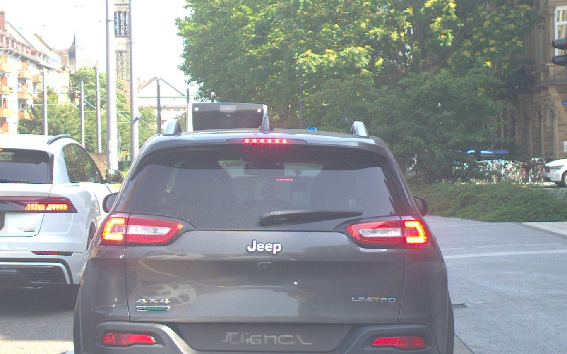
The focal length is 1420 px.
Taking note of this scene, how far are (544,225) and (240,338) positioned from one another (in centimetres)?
1950

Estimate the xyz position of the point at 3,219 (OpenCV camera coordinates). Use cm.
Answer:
(-248, 37, 1253)

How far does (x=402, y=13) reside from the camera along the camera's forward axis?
206 feet

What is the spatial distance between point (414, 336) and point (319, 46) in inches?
2320

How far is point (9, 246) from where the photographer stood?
12455mm

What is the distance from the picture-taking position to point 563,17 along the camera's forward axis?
6146 centimetres

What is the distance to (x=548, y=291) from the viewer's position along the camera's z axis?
14677mm

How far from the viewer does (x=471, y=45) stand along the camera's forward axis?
213ft

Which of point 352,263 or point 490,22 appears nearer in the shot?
point 352,263

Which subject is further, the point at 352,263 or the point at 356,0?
the point at 356,0

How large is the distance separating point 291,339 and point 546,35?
212 feet

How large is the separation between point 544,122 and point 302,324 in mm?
64762

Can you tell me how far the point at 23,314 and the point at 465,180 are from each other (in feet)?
73.6

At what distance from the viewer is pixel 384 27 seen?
64.9 metres

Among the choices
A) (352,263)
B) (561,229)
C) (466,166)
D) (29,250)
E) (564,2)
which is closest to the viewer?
(352,263)

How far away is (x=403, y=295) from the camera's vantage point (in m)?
6.35

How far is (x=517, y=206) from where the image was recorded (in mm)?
27131

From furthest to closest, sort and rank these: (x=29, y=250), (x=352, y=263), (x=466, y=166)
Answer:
1. (x=466, y=166)
2. (x=29, y=250)
3. (x=352, y=263)

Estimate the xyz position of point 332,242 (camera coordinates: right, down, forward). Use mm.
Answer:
(221, 293, 6337)

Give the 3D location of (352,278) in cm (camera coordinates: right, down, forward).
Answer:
(31, 45, 636)

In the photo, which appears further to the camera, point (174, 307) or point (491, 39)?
point (491, 39)

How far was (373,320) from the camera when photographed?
21.0 ft

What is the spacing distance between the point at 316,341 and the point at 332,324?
0.11 m
